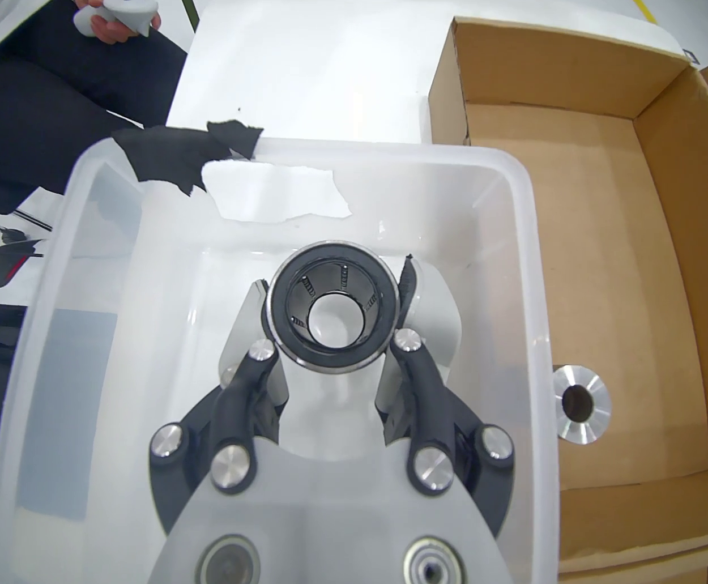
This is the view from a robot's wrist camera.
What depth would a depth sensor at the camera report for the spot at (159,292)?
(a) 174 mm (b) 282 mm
a
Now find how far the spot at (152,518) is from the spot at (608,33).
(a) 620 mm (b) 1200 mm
a
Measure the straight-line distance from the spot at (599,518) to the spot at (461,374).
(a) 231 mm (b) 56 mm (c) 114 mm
c
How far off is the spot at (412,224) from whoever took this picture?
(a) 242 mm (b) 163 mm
b
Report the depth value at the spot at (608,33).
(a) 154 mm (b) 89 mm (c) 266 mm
c
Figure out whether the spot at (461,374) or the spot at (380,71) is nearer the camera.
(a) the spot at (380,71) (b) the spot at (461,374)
b
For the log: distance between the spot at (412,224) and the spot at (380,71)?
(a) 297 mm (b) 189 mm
b
